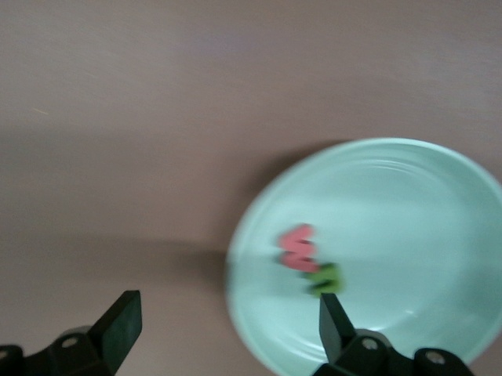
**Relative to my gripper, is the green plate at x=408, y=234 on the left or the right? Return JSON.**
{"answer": "right"}

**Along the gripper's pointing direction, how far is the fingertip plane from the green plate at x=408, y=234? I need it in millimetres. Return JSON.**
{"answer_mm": 59}

